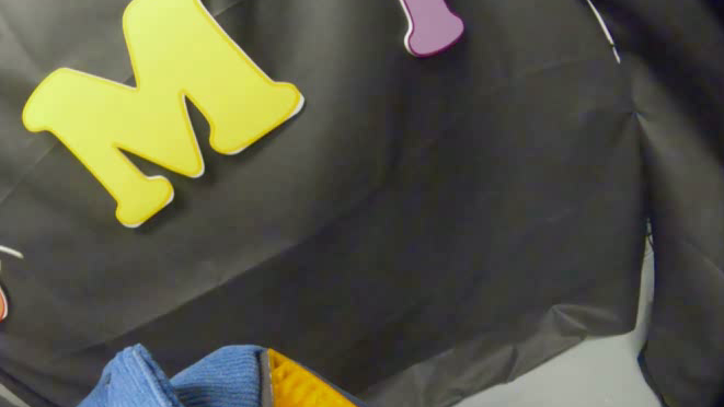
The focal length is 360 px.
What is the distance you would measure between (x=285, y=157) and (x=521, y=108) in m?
0.442

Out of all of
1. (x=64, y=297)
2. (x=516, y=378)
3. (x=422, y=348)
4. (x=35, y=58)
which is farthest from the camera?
(x=516, y=378)

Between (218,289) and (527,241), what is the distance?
65.4 centimetres

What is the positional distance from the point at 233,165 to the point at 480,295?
646 mm

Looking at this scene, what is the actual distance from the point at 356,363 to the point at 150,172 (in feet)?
2.172

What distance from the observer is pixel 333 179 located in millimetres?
501

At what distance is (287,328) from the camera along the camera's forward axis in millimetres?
611

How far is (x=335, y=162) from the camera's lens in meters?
0.490

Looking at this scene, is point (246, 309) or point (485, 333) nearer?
point (246, 309)

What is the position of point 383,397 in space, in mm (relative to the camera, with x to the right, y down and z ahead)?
(116, 666, 936)

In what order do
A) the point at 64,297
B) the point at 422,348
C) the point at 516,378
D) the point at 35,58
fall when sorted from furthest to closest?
the point at 516,378 → the point at 422,348 → the point at 64,297 → the point at 35,58

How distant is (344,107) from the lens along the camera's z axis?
0.462 metres

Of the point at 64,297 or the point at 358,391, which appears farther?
the point at 358,391

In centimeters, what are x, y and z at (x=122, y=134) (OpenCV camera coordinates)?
(-30.7, -11.1, 37.3)

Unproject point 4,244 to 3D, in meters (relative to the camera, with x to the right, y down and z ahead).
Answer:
(-0.601, 0.078, 0.362)

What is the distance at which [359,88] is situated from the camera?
1.507ft

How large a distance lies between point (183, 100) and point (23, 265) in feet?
1.497

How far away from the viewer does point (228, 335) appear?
0.568m

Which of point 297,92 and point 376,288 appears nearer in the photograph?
point 297,92

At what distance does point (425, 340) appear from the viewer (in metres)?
0.826

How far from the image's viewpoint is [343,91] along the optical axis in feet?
1.486

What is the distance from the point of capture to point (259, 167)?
0.457m

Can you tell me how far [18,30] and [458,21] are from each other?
26.73 inches
